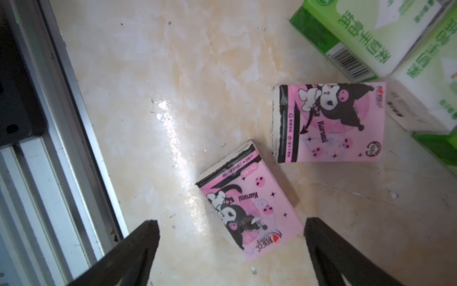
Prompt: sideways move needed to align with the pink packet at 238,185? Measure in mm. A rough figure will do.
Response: Right 7 mm.

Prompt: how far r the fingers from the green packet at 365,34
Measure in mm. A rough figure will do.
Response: Approx. 147 mm.

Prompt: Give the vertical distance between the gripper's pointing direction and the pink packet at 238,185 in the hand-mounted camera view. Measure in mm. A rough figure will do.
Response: Up 7 mm.

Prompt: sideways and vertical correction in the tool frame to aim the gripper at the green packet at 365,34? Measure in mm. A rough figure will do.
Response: Right 89 mm, up 100 mm.

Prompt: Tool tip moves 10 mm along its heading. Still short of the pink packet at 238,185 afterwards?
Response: Yes.

